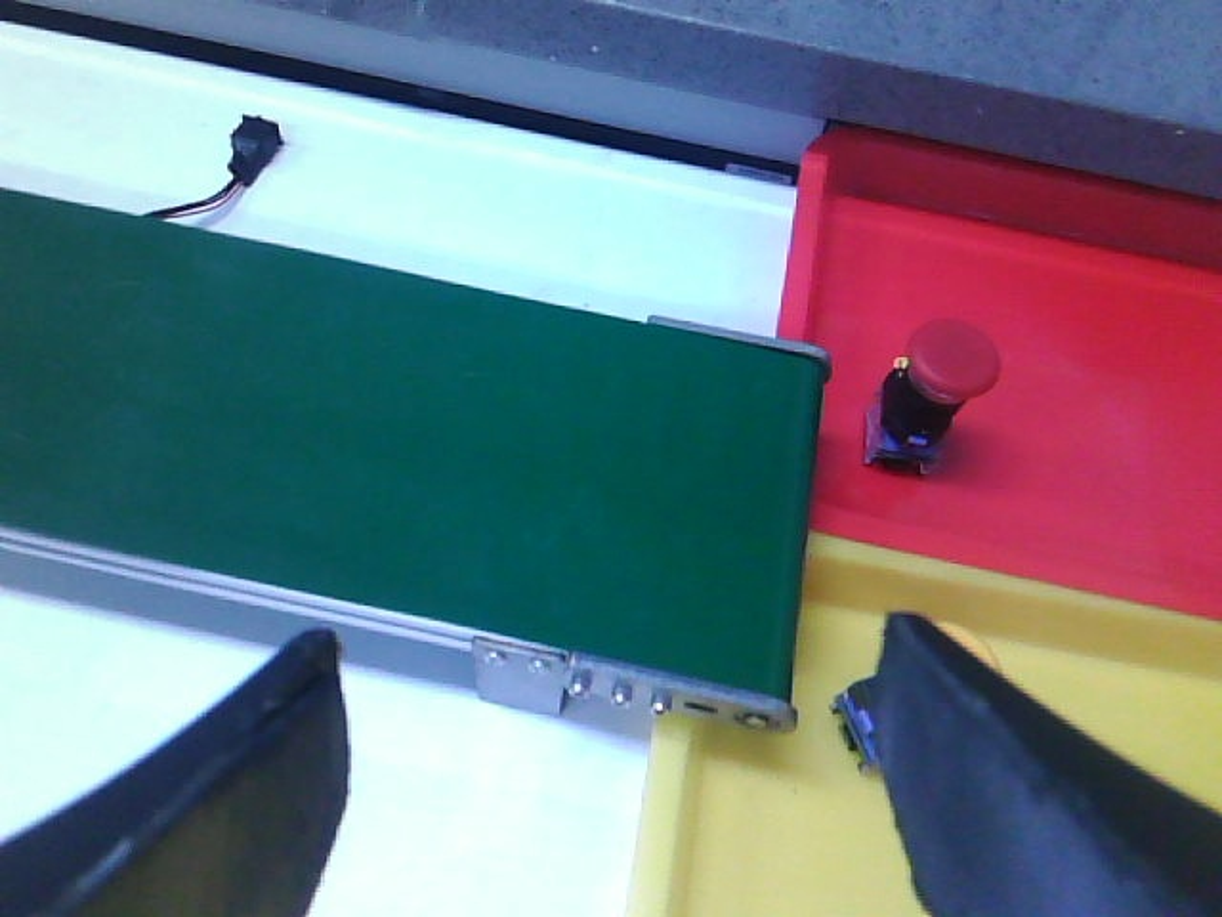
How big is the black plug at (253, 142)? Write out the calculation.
Physical span ~ 3.6 cm
Edges: (233, 172), (269, 121)
Span in the image = sqrt((269 - 233)**2 + (172 - 121)**2) = 62 px
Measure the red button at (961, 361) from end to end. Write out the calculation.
Physical span ~ 3.6 cm
Edges: (909, 361), (999, 361)
Span in the image = 999 - 909 = 90 px
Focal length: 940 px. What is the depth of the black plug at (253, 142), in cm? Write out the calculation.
Distance = focal length * physical span / span in the image = 940 * 3.6 / 62 = 54.6 cm
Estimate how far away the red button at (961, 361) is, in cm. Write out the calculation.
Distance = focal length * physical span / span in the image = 940 * 3.6 / 90 = 37.6 cm
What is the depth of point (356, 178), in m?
0.52
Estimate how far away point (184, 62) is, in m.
0.56
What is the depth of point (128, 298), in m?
0.38
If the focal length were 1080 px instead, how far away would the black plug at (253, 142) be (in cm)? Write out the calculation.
Distance = focal length * physical span / span in the image = 1080 * 3.6 / 62 = 62.7 cm
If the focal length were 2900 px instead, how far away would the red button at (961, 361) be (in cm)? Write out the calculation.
Distance = focal length * physical span / span in the image = 2900 * 3.6 / 90 = 116.0 cm
